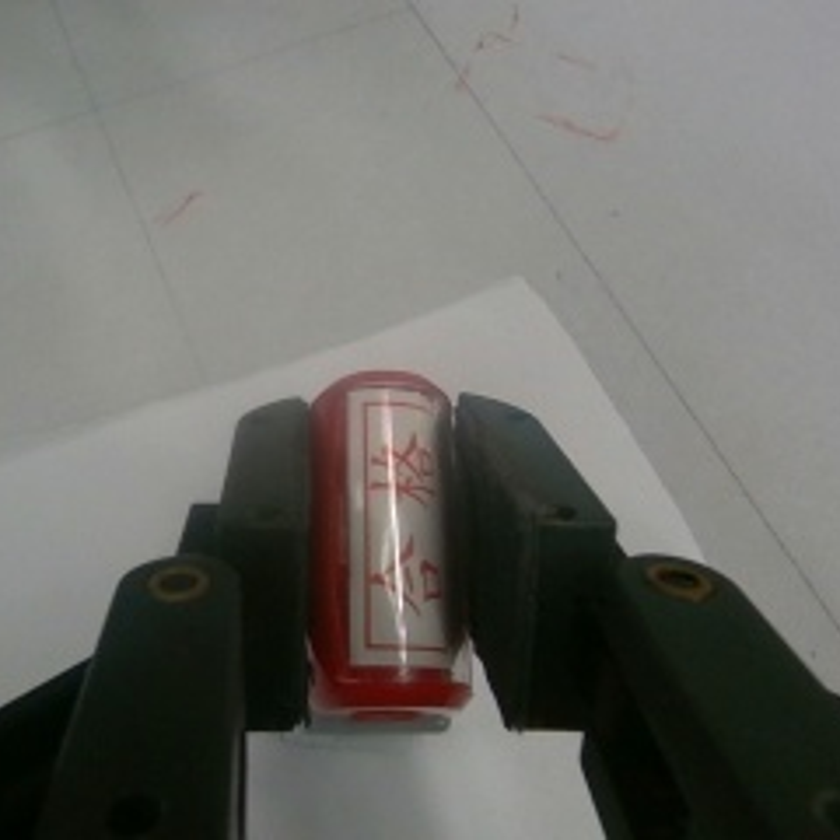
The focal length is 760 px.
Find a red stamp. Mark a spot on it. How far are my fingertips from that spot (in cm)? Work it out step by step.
Where the fingertips would meet: pixel (374, 463), depth: about 11.2 cm
Red stamp: pixel (379, 540), depth: about 8.6 cm
Ahead = object depth - fingertip depth = 8.6 - 11.2 = -2.6 cm
Right of the fingertips: about -0.1 cm
Down from the fingertips: about 0.7 cm
Total distance = sqrt(ahead^2 + right^2 + down^2) = sqrt((-2.6)^2 + (-0.1)^2 + 0.7^2) = 2.7 cm
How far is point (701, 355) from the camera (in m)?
0.164
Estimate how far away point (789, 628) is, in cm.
14.1
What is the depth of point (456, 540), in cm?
8.9
